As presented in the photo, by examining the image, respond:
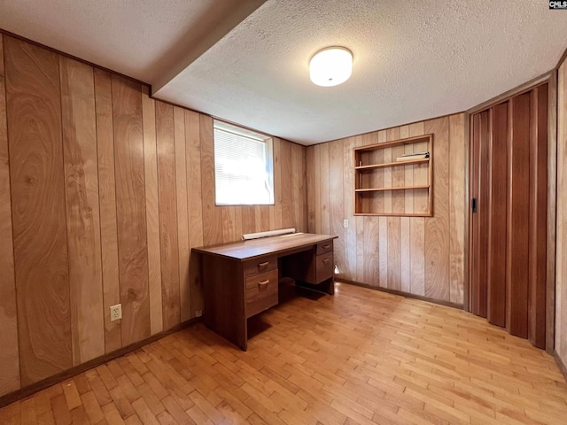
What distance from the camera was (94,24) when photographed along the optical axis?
48.6 inches

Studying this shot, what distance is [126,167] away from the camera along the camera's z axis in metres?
1.76

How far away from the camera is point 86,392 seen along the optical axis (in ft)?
4.51

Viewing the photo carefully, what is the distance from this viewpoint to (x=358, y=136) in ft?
10.1

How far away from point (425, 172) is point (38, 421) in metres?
3.75

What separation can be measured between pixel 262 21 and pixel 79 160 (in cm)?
151

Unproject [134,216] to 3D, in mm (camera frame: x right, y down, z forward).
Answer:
(-1220, 33, 1802)

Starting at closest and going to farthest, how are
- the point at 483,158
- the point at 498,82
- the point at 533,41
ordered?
1. the point at 533,41
2. the point at 498,82
3. the point at 483,158

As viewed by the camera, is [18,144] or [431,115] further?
[431,115]

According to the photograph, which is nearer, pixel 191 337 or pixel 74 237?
pixel 74 237

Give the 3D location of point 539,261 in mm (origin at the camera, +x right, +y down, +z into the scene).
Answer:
(1983, 382, 1711)

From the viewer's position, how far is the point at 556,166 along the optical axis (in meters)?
1.57

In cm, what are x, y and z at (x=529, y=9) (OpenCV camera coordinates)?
(119, -99, 107)

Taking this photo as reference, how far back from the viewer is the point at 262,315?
2.35 meters

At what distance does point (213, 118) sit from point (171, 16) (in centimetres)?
117

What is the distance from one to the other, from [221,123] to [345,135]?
1711mm

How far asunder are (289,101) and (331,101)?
40 centimetres

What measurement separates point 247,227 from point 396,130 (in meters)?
2.21

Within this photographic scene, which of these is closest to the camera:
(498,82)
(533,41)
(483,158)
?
(533,41)

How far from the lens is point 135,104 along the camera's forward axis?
1.80 metres

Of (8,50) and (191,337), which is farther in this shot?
(191,337)

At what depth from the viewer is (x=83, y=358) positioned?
1.55 meters

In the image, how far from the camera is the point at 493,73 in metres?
1.62
